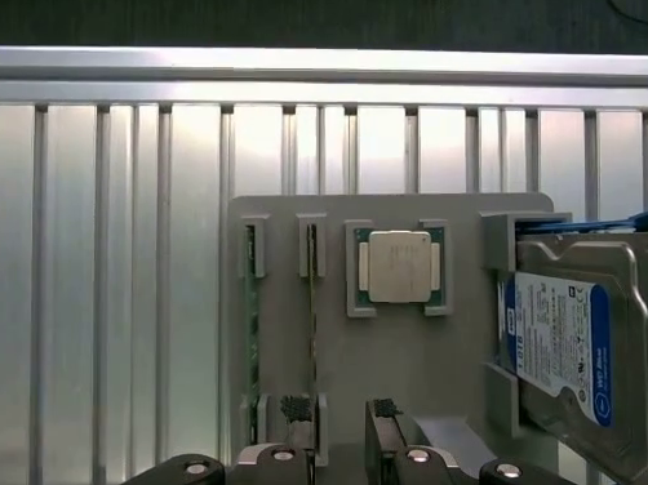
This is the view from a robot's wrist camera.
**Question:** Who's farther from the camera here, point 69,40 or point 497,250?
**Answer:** Point 69,40

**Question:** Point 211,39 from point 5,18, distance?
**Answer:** 47.7 cm

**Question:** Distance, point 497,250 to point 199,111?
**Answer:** 20.5 cm

